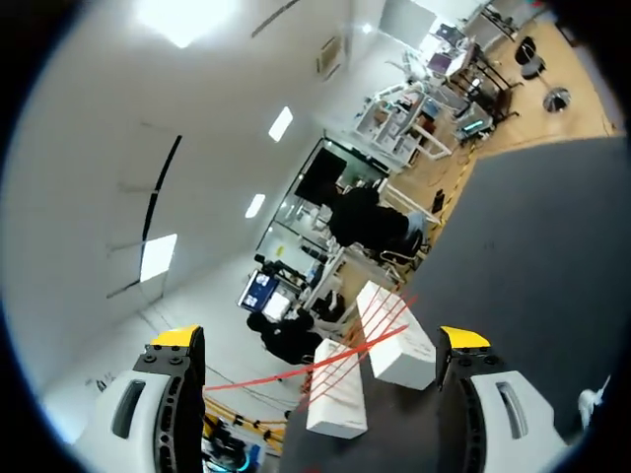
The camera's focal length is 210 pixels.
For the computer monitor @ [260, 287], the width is 34 cm.
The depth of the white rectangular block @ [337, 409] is 32 cm.
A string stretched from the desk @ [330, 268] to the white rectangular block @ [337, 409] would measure 172 cm.
